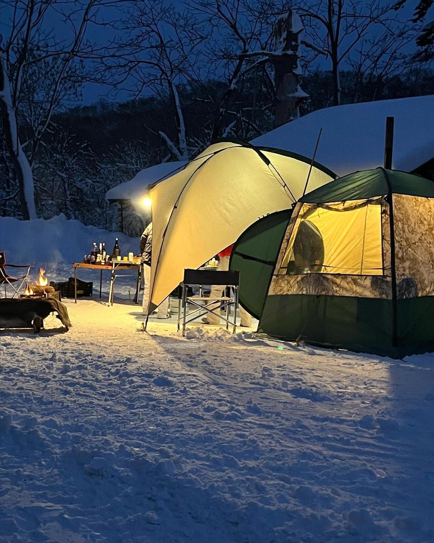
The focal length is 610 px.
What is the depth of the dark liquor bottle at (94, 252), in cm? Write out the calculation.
Opposite edges: (95, 242), (92, 264)
Physical span: about 33.9 cm
Span in the image = sqrt((95 - 92)^2 + (264 - 242)^2) = 22 px
Depth = focal length * physical span / span in the image = 610 * 33.9 / 22 = 940.0 cm
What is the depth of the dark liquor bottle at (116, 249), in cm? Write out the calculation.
Opposite edges: (117, 238), (113, 259)
Physical span: about 33.4 cm
Span in the image = sqrt((117 - 113)^2 + (259 - 238)^2) = 21 px
Depth = focal length * physical span / span in the image = 610 * 33.4 / 21 = 970.2 cm
